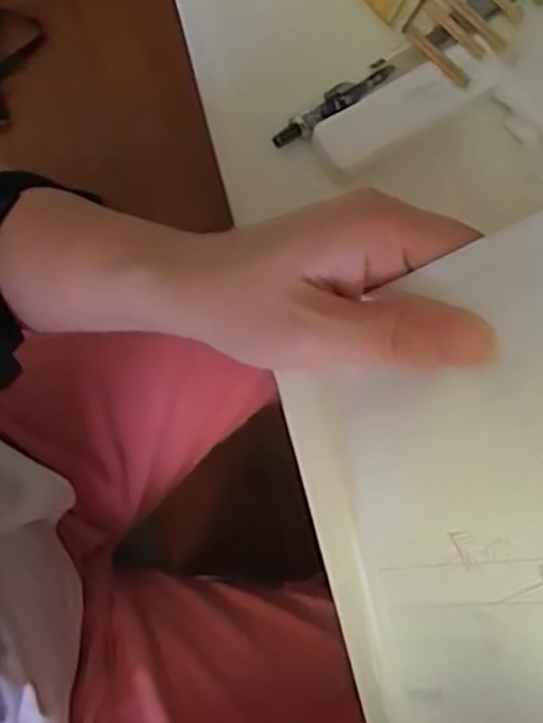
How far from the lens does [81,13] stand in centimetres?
119.5

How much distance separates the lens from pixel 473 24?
308 millimetres

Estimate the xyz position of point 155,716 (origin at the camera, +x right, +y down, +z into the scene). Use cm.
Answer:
(-7.6, 22.9, 52.4)

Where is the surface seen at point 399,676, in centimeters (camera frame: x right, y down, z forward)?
(3.8, 9.4, 24.4)

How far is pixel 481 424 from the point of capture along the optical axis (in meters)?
0.232

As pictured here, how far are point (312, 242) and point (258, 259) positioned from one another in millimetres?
18

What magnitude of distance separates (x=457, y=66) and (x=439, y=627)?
20.2 cm

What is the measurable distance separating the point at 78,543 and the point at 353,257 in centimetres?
39.4

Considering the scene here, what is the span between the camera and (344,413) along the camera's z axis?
0.264 meters

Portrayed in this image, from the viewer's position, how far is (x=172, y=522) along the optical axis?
3.164 feet

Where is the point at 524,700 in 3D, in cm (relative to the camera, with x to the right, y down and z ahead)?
(6.8, 9.1, 22.1)

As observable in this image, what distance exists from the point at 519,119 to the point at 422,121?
37 mm

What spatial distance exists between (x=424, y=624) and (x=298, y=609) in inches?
14.61

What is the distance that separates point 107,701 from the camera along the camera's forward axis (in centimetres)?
52.0

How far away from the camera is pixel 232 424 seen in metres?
0.603

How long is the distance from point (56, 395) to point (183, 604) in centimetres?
17.6

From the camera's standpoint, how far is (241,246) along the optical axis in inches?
9.98

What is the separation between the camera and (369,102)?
297 millimetres
